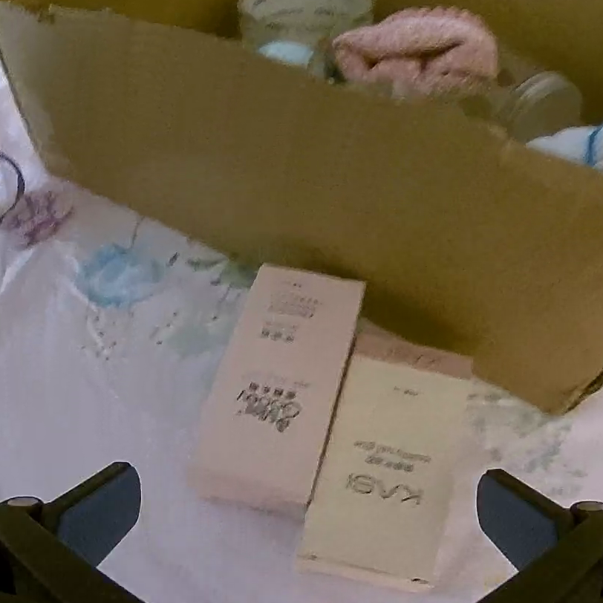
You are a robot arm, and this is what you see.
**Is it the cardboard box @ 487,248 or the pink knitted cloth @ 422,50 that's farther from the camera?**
pink knitted cloth

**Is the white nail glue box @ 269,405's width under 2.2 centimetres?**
No.

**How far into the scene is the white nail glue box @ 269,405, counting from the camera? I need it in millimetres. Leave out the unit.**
165

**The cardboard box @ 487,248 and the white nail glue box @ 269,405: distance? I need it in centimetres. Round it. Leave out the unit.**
8

